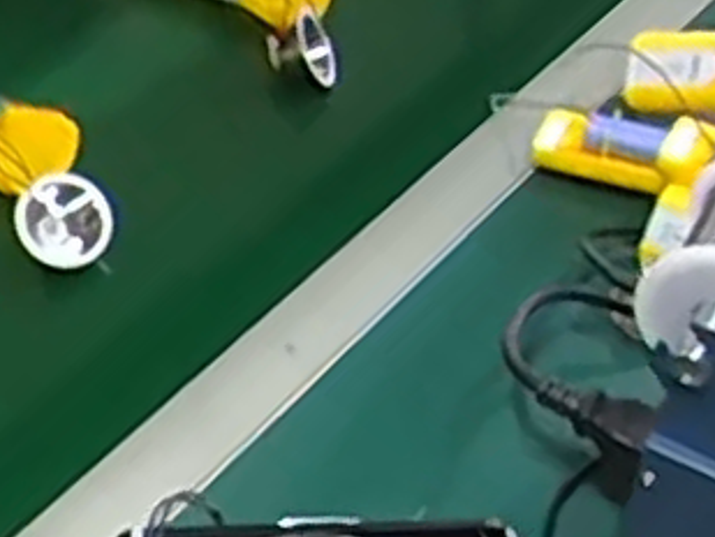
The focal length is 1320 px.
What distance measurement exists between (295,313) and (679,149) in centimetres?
19.6

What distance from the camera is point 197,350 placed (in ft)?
3.447

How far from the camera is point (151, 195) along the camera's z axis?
96.7 cm

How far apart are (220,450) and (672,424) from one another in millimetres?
203

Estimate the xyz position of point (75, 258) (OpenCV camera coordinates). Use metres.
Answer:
(-0.137, -0.005, 0.643)

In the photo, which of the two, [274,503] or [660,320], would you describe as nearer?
[660,320]

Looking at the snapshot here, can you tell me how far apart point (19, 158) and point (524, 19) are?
0.700 m

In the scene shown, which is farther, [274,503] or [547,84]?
[547,84]

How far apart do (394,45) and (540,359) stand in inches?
28.42

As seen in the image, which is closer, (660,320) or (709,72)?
(660,320)

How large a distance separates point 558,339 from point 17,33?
475 mm

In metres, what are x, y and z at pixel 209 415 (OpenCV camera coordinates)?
(-0.065, 0.065, 0.580)

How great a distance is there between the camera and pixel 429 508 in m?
0.600

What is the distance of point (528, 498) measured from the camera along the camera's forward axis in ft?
1.845

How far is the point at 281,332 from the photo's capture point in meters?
0.597

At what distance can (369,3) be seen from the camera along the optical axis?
3.957 ft

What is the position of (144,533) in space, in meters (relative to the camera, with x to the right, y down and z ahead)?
(-0.063, 0.079, 0.391)

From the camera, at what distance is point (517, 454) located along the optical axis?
575mm

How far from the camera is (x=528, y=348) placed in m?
0.598

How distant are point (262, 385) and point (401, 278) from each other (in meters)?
0.080

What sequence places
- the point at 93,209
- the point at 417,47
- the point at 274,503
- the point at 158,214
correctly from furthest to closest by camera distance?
1. the point at 417,47
2. the point at 158,214
3. the point at 93,209
4. the point at 274,503

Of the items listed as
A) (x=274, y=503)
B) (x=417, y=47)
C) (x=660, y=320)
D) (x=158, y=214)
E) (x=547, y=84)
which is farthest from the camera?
(x=417, y=47)

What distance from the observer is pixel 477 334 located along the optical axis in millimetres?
610
